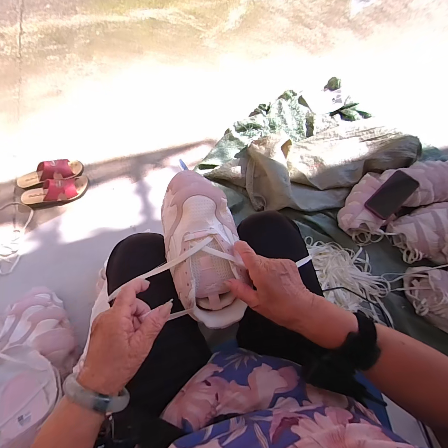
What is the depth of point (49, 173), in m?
0.884
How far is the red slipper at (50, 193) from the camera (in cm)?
88.9
